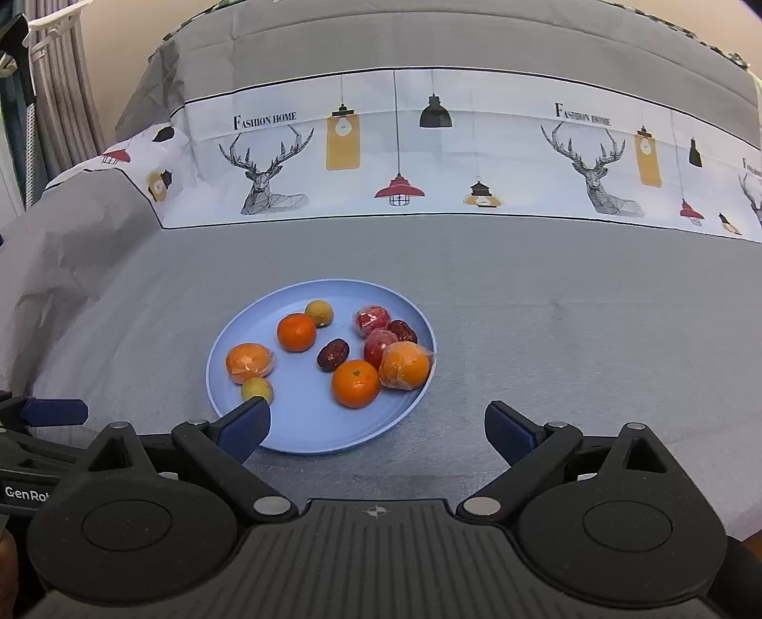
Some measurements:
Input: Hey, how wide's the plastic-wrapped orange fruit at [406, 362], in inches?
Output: 1.5 inches
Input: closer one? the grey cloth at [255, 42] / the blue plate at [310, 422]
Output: the blue plate
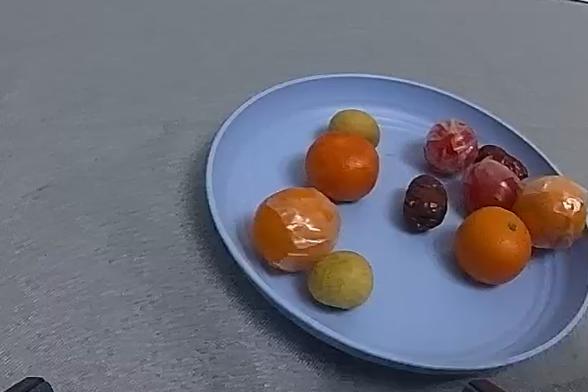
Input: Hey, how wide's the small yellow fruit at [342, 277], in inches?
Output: 1.1 inches
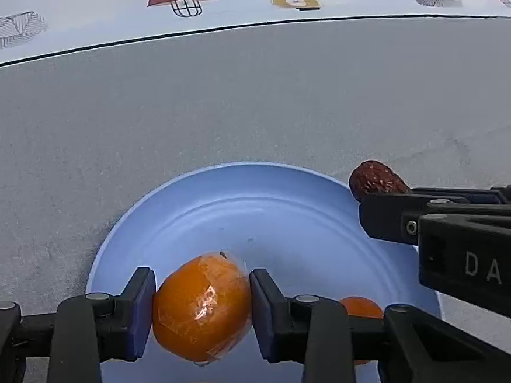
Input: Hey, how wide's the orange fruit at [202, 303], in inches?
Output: 1.4 inches
